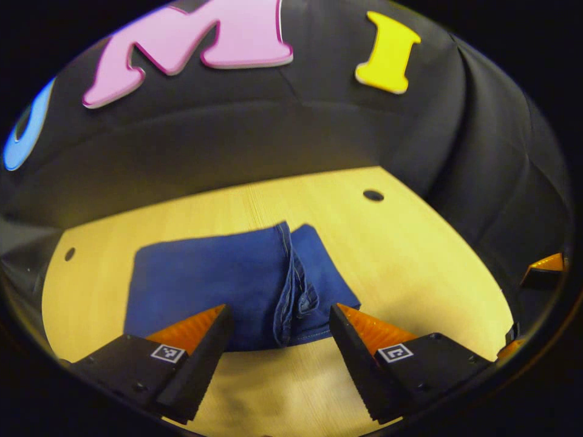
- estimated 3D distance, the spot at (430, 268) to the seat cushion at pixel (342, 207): not in view
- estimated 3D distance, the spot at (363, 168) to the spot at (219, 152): 0.399 m
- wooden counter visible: yes
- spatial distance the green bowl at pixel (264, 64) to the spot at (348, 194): no green bowl in this image
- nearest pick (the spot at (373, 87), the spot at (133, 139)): the spot at (133, 139)
